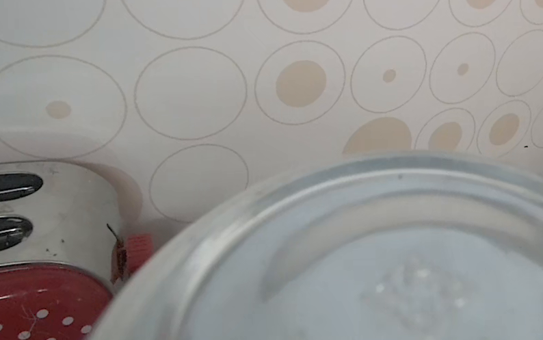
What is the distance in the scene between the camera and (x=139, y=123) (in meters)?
0.52

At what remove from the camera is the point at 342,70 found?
531 mm

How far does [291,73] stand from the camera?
0.52 m

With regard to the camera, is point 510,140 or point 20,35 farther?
point 510,140

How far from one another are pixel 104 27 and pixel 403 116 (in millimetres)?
349

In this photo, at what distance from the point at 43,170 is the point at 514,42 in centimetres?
54.5

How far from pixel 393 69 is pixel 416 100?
6.6 centimetres

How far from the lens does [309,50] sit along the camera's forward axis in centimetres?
50.7

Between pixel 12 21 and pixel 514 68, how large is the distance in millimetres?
561

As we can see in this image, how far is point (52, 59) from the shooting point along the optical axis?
461mm

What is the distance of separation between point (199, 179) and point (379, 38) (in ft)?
0.84

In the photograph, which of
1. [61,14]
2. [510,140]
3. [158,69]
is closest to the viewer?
[61,14]

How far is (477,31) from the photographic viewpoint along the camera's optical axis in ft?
1.75

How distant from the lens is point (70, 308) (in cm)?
39.2

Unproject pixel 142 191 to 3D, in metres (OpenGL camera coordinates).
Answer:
(-0.128, -0.017, -0.568)

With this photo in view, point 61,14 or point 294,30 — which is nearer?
point 61,14

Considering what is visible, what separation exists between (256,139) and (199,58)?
4.60 inches

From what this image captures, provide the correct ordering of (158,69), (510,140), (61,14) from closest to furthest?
(61,14), (158,69), (510,140)

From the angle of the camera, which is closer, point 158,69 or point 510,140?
point 158,69

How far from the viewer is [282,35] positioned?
19.25 inches

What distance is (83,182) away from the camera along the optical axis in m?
0.48

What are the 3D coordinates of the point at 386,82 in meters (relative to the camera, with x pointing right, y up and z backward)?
(0.143, 0.102, -0.556)

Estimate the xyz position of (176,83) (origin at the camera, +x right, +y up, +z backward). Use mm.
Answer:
(-87, 83, -498)
